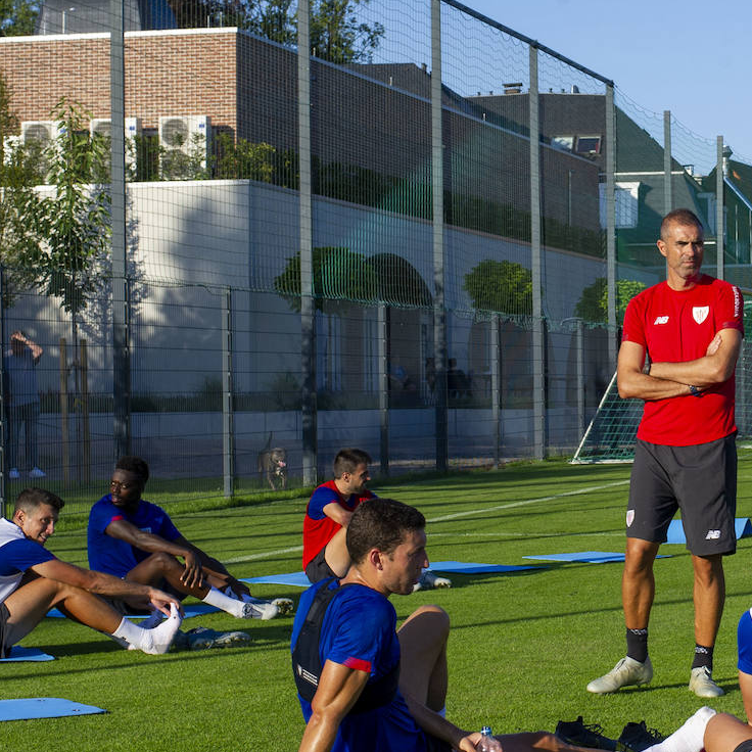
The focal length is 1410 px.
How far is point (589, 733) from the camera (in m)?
5.195
